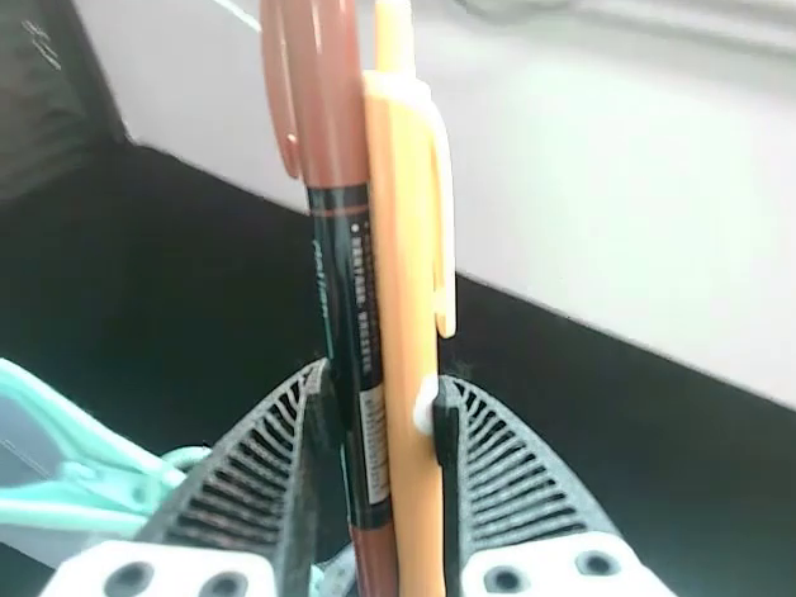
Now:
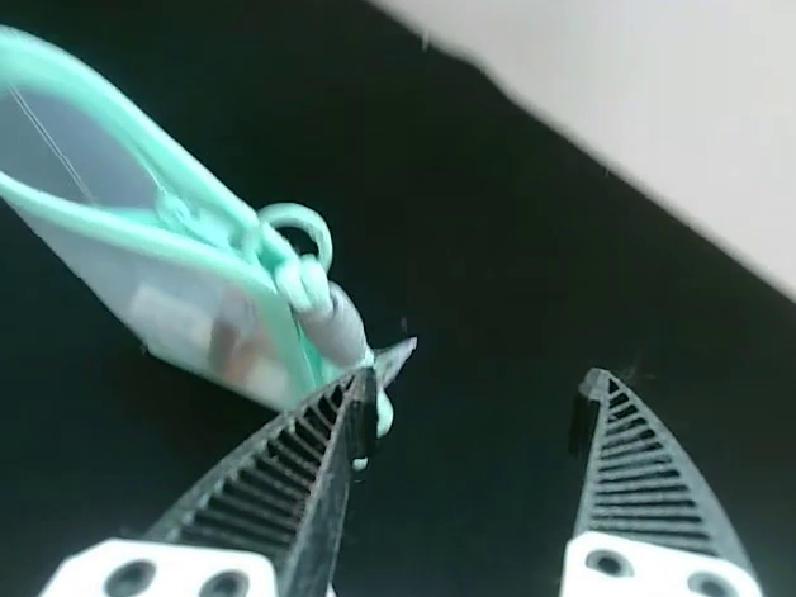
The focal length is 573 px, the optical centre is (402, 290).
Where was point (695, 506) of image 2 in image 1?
on the gripper
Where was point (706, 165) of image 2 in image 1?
[649, 309]
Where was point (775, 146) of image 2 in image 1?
[701, 281]
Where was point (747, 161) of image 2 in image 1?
[683, 299]
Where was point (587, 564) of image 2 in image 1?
on the gripper
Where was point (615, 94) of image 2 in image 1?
[546, 264]
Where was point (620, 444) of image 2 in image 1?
on the gripper
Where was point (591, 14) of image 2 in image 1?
[503, 206]
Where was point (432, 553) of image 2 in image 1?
out of view
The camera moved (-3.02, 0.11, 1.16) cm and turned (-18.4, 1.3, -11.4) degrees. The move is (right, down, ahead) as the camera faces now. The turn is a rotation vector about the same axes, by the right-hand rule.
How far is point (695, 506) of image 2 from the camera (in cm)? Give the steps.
Same point in image 1: it moves with the camera, so can't triangulate
Depth by eye ≈ 8.6 cm
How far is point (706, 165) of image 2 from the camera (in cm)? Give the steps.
Same point in image 1: (649, 309)
Lens distortion: small
With the camera's turn undone = (649, 309) rotated by (18.4, -1.3, 11.4) degrees = (650, 172)
Disparity in x = 650 - 706 = -56 px
Pixels from centre = 650 - 402 = 248 px
Depth = (focal length * move right - pixels from centre * move ahead) / disparity = (573 * (-3.02) - 248 * 1.16) / (-56) = (-1730.46 - 287.68) / (-56) = -2018.14 / (-56) = 36.0 cm
